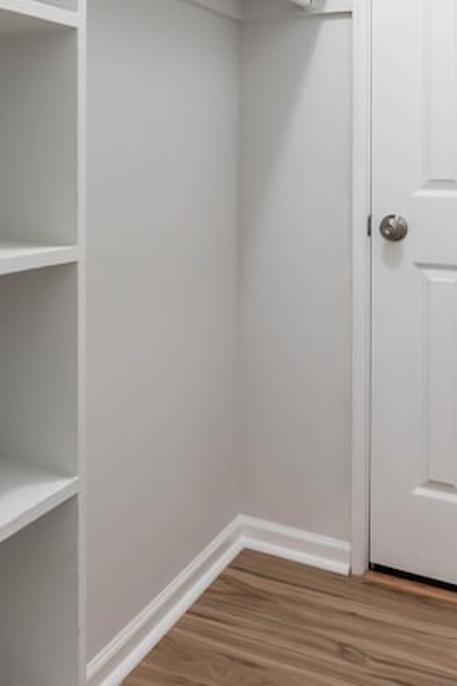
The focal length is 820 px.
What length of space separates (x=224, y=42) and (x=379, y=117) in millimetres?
480

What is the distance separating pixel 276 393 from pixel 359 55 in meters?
1.01

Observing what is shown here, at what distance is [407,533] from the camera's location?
96.2 inches

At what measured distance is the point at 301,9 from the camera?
2.23m

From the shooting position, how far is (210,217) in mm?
2254

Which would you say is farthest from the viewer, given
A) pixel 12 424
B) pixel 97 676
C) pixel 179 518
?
pixel 179 518

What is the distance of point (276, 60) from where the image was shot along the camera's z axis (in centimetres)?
230

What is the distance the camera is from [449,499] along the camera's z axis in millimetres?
2383

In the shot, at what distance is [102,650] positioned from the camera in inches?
75.4

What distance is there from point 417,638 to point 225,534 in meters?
0.58

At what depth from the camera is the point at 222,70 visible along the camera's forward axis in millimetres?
2224

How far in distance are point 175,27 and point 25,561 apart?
1.29 metres

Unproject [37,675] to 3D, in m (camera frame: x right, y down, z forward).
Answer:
(-0.29, 0.48, 1.30)

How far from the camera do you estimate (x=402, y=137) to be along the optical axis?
223 centimetres

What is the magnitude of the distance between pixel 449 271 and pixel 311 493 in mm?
756

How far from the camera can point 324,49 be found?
2.25 m

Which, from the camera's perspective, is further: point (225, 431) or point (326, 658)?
point (225, 431)

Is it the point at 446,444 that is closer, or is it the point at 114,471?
the point at 114,471

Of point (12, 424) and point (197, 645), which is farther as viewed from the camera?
point (197, 645)

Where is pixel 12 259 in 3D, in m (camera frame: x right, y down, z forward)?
(-0.28, -0.11, 1.03)

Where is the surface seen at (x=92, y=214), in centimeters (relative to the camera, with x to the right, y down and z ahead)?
(-29, -27, 169)

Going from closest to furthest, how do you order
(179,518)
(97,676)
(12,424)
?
(12,424) < (97,676) < (179,518)

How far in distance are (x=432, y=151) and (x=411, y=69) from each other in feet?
0.75
